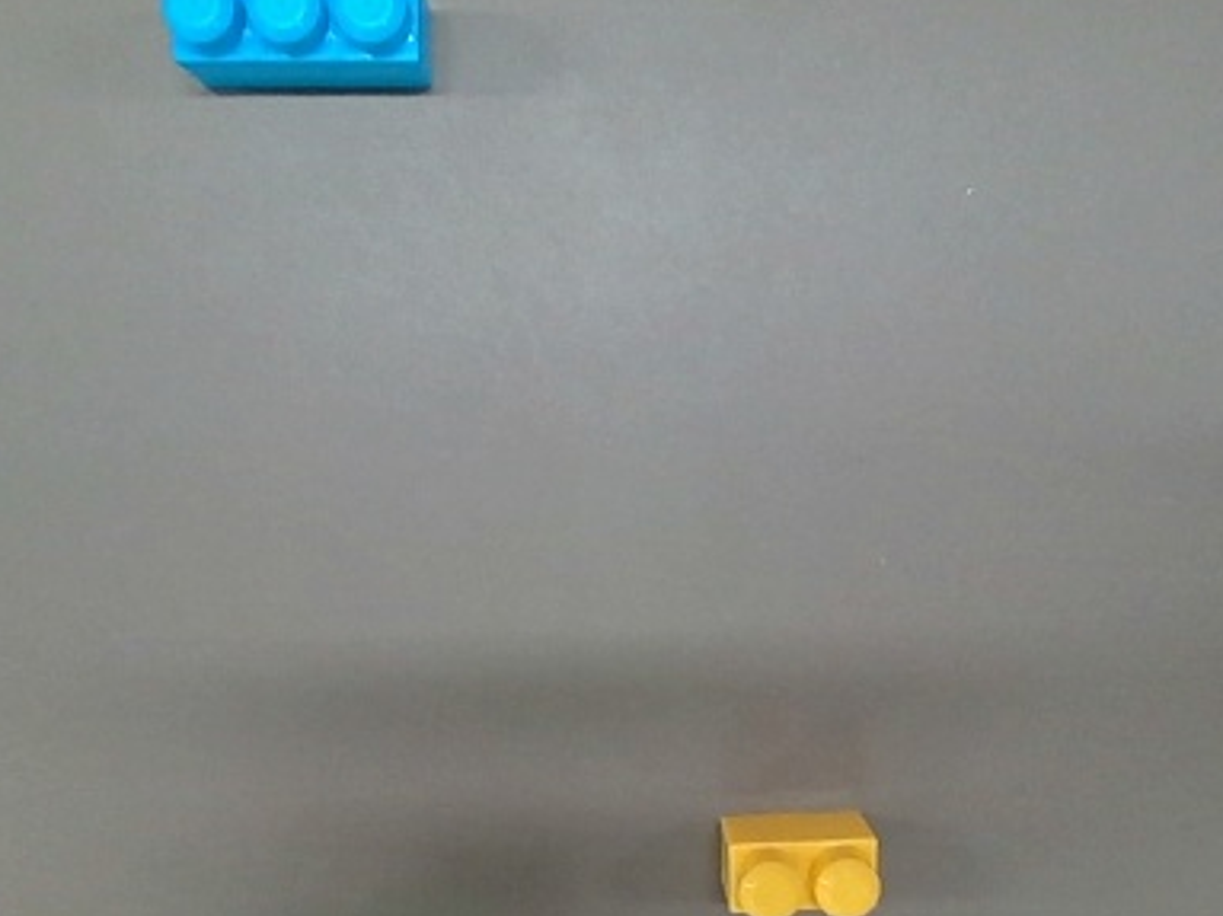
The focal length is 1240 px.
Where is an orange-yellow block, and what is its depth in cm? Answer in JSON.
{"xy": [787, 863], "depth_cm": 50.9}
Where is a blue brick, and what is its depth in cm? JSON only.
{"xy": [276, 33], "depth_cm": 46.1}
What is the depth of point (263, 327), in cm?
52.0
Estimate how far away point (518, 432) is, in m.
0.527
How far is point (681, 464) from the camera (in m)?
0.529
